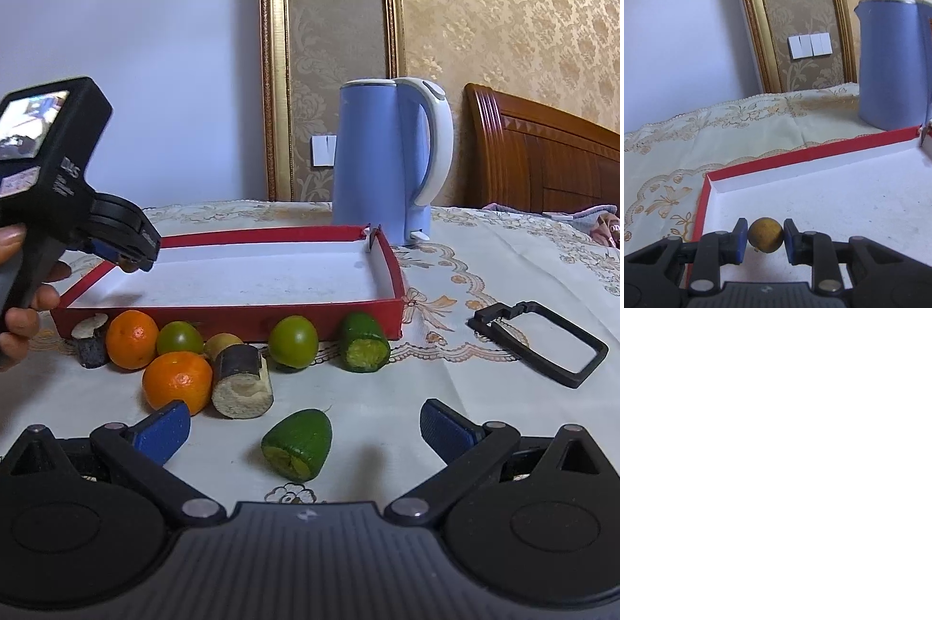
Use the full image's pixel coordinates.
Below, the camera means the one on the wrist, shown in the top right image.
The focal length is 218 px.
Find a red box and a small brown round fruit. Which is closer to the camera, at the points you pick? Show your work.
Red box: pixel (861, 145), depth ~ 26.4 cm
Small brown round fruit: pixel (765, 234), depth ~ 13.4 cm
Depths: 13.4 < 26.4
Closer: small brown round fruit
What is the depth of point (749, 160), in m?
0.338
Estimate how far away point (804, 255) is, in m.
0.100
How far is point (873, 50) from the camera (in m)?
0.279
